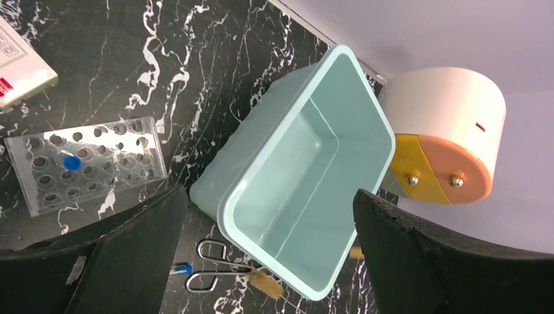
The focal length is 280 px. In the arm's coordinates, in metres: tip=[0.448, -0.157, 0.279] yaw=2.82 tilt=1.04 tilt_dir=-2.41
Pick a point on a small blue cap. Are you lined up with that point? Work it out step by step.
Small blue cap: pixel (72, 161)
Spot straight below the gripper: (139, 170)
Error right in the image ≈ -0.068 m
Error up in the image ≈ 0.012 m
Image right, in the arm's axes = (cos(yaw), sin(yaw)) = (cos(2.82), sin(2.82)) = (-0.949, 0.316)
Image up, in the arm's axes = (-sin(yaw), cos(yaw)) = (-0.316, -0.949)
Move = error right × image right + error up × image up = -0.068 × (-0.949, 0.316) + 0.012 × (-0.316, -0.949) = (0.061, -0.033) m
Goal = tip + move = (0.448, -0.157) + (0.061, -0.033) = (0.509, -0.190) m
Length of the move = √(0.061² + (-0.033)²) = 0.069 m
Lined up (within 0.02 m)? 0.069 ≥ 0.02, so no
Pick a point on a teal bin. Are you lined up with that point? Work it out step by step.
Teal bin: pixel (306, 152)
Spot straight below the gripper: (139, 170)
Error right in the image ≈ 0.307 m
Error up in the image ≈ 0.021 m
Image right, in the arm's axes = (cos(yaw), sin(yaw)) = (cos(2.82), sin(2.82)) = (-0.949, 0.316)
Image up, in the arm's axes = (-sin(yaw), cos(yaw)) = (-0.316, -0.949)
Move = error right × image right + error up × image up = 0.307 × (-0.949, 0.316) + 0.021 × (-0.316, -0.949) = (-0.298, 0.077) m
Goal = tip + move = (0.448, -0.157) + (-0.298, 0.077) = (0.150, -0.080) m
Length of the move = √((-0.298)² + 0.077²) = 0.308 m
Lined up (within 0.02 m)? 0.308 ≥ 0.02, so no
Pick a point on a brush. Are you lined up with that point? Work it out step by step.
Brush: pixel (262, 281)
Spot straight below the gripper: (139, 170)
Error right in the image ≈ 0.187 m
Error up in the image ≈ -0.188 m
Image right, in the arm's axes = (cos(yaw), sin(yaw)) = (cos(2.82), sin(2.82)) = (-0.949, 0.316)
Image up, in the arm's axes = (-sin(yaw), cos(yaw)) = (-0.316, -0.949)
Move = error right × image right + error up × image up = 0.187 × (-0.949, 0.316) + (-0.188) × (-0.316, -0.949) = (-0.118, 0.238) m
Goal = tip + move = (0.448, -0.157) + (-0.118, 0.238) = (0.330, 0.081) m
Length of the move = √((-0.118)² + 0.238²) = 0.266 m
Lined up (within 0.02 m)? 0.266 ≥ 0.02, so no
